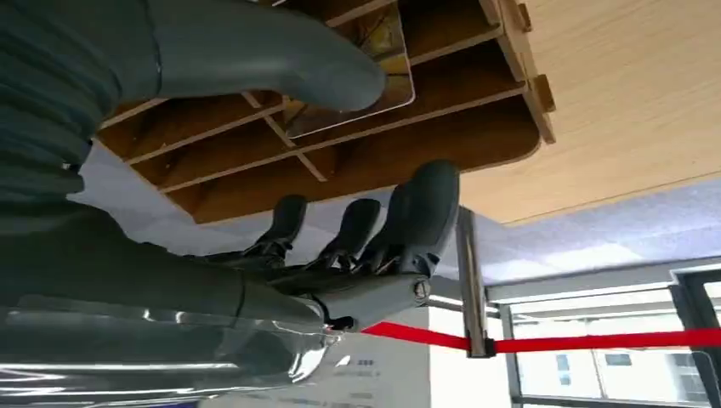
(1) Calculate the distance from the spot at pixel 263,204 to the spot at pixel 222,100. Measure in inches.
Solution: Estimated: 3 inches.
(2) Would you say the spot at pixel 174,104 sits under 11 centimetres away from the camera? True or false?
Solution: False
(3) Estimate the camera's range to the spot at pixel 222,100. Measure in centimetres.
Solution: About 21 centimetres.
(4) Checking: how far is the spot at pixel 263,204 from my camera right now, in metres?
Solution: Maybe 0.24 metres.
